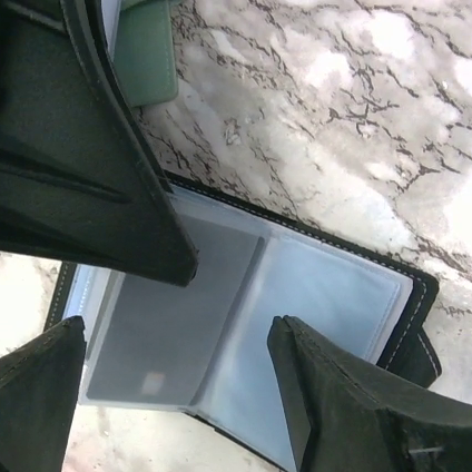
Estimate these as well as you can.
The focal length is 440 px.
How far forward until the jaws are level with the green wallet?
Approx. 0.115 m
How far laterally do the gripper fingers have to travel to be aligned with the green wallet?
Left 0.018 m
